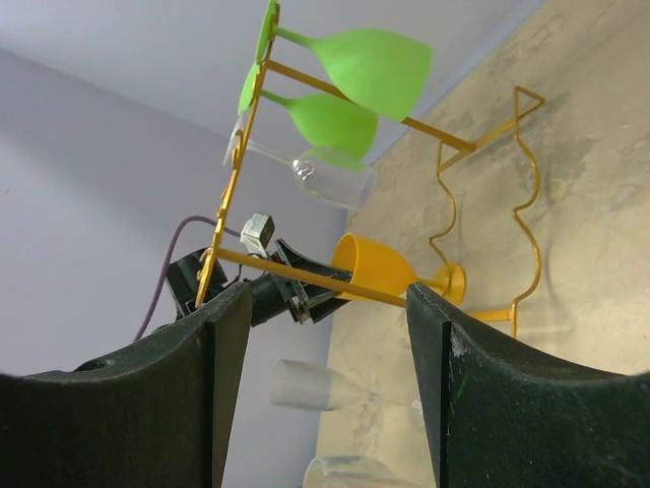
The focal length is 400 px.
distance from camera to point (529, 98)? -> 52.2 centimeters.
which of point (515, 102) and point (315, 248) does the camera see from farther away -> Point (315, 248).
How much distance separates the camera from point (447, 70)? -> 71.9 centimeters.
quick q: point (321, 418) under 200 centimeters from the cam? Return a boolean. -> True
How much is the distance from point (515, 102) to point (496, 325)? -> 29.8 centimeters.
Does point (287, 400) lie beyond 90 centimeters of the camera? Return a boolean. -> False
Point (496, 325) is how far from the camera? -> 46.8 centimeters.
